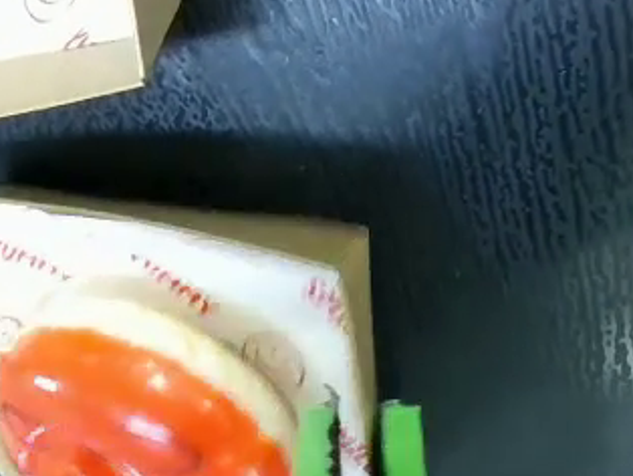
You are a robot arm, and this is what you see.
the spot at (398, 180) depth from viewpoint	161 millimetres
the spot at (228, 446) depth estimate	151 millimetres
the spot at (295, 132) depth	162 millimetres
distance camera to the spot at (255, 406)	152 millimetres
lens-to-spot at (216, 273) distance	147 millimetres
